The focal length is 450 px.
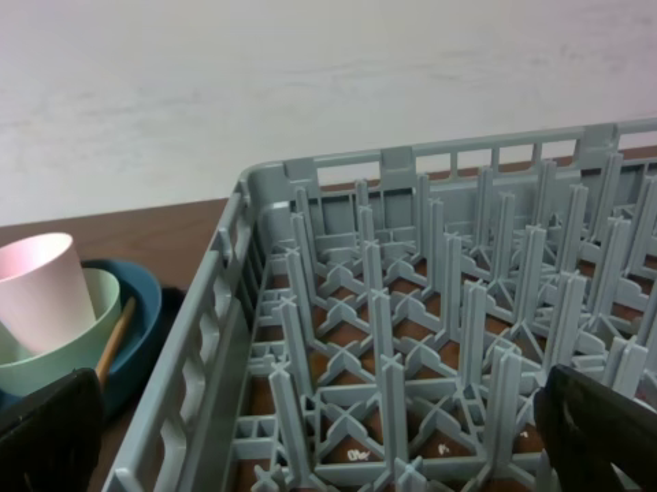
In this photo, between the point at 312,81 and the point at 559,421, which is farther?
the point at 312,81

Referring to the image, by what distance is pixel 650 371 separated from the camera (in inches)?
11.01

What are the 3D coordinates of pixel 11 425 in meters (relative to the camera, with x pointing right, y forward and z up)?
(-0.049, 0.067, -0.028)

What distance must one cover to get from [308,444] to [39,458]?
0.188m

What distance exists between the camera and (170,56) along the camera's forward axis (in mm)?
521

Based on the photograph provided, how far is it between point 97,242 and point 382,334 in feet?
1.427

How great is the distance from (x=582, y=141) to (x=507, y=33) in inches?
7.21

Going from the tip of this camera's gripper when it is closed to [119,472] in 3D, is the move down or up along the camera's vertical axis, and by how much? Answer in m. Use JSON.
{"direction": "down", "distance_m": 0.050}

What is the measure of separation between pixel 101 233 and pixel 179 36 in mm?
267

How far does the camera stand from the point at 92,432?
89 millimetres

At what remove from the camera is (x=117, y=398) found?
29.7 centimetres

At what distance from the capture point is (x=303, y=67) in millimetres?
530

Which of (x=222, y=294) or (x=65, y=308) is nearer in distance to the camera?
(x=222, y=294)

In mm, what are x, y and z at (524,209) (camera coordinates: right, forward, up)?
(182, 417, 34)

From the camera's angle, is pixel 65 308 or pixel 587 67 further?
pixel 587 67

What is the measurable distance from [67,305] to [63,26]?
14.35 inches

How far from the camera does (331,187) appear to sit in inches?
17.84

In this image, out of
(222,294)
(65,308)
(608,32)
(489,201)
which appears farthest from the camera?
(608,32)

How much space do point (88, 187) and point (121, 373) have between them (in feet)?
1.315

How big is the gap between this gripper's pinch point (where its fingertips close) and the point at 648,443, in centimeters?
5.8

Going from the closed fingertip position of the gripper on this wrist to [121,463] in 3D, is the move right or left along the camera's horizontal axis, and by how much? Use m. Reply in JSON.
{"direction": "left", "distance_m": 0.075}

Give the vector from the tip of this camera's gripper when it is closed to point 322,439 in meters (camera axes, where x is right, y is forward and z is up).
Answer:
(0.000, 0.171, -0.082)

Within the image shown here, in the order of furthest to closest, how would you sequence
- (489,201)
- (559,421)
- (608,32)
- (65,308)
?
1. (608,32)
2. (489,201)
3. (65,308)
4. (559,421)

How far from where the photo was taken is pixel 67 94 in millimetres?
541

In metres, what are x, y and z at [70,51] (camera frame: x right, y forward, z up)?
(-0.309, 0.516, 0.234)

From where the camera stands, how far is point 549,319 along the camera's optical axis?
332mm

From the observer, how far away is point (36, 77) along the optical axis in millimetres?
529
